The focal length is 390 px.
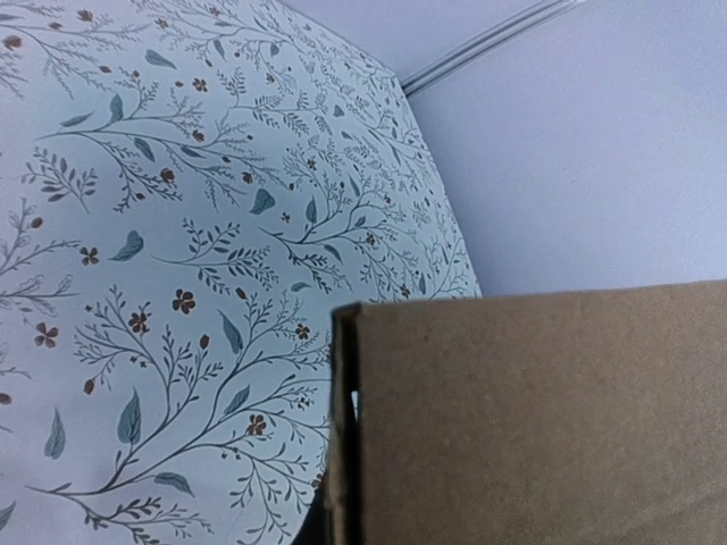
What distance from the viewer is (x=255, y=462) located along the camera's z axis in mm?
229

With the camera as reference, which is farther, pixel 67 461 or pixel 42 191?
pixel 42 191

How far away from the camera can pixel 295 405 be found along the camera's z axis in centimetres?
27.4

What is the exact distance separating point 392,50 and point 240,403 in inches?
26.78

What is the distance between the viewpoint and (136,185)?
0.751 feet

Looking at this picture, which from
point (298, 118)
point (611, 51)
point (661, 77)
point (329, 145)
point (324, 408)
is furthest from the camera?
point (611, 51)

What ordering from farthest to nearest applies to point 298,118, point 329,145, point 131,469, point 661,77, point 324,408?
1. point 661,77
2. point 329,145
3. point 298,118
4. point 324,408
5. point 131,469

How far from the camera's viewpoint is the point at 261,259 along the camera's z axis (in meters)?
0.300

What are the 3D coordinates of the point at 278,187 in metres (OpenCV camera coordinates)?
(-0.074, -0.072, 0.344)

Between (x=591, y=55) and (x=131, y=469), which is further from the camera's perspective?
(x=591, y=55)

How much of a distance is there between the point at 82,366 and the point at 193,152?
0.595 feet

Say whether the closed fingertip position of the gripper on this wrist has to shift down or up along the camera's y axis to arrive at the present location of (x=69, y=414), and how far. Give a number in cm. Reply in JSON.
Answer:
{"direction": "down", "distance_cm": 2.4}

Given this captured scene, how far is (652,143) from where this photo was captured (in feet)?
1.714

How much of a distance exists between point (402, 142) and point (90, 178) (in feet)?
1.653

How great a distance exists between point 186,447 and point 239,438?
0.039 metres

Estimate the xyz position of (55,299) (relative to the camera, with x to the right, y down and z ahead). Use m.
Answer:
(-0.166, 0.018, 0.166)

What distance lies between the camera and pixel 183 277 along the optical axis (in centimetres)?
23.8

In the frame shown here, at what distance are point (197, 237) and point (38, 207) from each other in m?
0.114

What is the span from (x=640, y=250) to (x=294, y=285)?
58.5 centimetres

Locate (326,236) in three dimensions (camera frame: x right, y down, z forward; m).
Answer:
(-0.033, -0.029, 0.374)

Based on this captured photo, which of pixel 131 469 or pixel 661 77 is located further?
pixel 661 77

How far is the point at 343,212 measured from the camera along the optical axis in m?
0.410

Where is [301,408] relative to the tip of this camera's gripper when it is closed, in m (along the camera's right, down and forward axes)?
(-0.045, 0.054, 0.185)

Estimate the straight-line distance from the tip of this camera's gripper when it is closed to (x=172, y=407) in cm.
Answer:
15.8

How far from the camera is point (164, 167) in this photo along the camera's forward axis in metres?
0.251

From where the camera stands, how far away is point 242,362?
252 mm

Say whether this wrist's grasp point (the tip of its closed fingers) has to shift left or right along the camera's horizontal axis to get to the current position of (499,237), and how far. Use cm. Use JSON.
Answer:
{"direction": "right", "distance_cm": 26.3}
